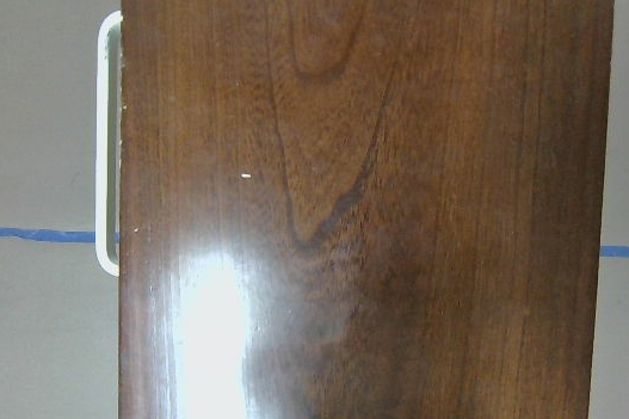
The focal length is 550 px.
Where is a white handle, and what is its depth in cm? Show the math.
Location: (109, 36)
Opposite edges: (106, 271), (109, 16)
Span in the image = sqrt((109 - 106)^2 + (271 - 16)^2) = 255 px
Real span ≈ 16.6 cm
Distance from the camera = focal length * real span / span in the image = 550 * 16.6 / 255 = 35.8 cm
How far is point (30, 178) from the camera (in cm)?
50.8
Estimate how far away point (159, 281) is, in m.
0.30
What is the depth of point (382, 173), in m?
0.29
